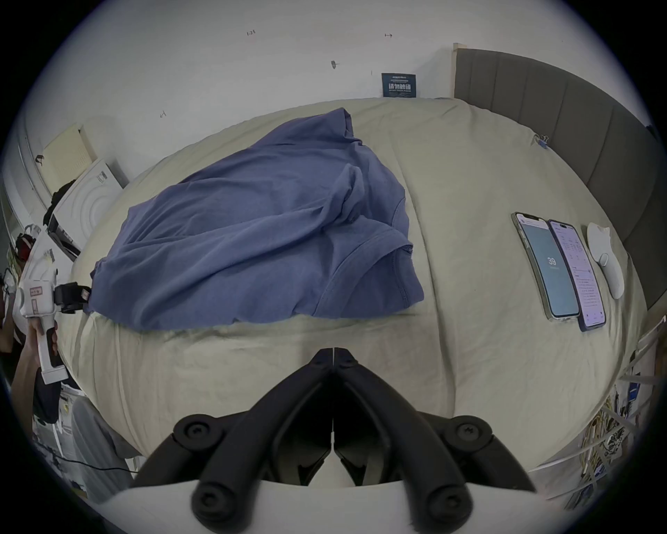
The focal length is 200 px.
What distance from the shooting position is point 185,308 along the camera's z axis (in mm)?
167

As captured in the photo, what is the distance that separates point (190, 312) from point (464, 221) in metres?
0.31

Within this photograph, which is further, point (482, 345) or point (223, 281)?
point (223, 281)

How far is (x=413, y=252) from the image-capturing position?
171 millimetres

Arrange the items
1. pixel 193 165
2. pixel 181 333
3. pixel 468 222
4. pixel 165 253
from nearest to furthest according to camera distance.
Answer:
pixel 181 333 → pixel 468 222 → pixel 165 253 → pixel 193 165

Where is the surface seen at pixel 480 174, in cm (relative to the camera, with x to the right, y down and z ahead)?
(22.5, -14.3, 22.5)

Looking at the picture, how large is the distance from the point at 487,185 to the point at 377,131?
0.772 ft

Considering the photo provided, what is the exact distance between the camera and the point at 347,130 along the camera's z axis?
29.0cm

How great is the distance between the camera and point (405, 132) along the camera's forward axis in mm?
316

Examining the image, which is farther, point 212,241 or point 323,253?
point 212,241

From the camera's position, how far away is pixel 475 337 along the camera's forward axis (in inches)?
4.83

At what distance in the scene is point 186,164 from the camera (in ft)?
1.48

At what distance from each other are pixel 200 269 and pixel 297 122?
28.8 centimetres

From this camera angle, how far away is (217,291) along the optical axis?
17.1cm

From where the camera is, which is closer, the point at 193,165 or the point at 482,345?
the point at 482,345

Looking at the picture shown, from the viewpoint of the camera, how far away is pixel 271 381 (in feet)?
0.42

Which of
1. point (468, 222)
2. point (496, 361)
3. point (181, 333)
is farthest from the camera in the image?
point (468, 222)

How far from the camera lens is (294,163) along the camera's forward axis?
0.917 feet

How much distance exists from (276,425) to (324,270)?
127 millimetres

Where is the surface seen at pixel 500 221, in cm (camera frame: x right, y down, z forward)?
(20.2, -5.6, 17.8)

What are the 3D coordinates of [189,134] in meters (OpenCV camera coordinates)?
(-0.837, -0.772, 0.763)

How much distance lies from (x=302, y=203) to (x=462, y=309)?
0.20 meters

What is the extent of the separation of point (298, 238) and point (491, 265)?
0.19 meters
